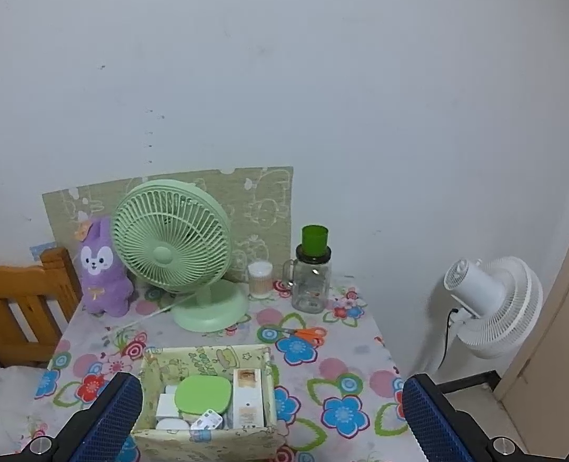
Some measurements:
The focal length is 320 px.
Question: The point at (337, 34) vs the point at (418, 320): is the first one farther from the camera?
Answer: no

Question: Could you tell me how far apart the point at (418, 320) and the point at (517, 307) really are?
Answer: 37.2 centimetres

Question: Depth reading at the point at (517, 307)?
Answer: 62.4 centimetres

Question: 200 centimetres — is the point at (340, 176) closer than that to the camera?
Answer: yes

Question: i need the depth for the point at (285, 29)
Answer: 55.6 centimetres

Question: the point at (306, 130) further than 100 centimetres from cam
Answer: no

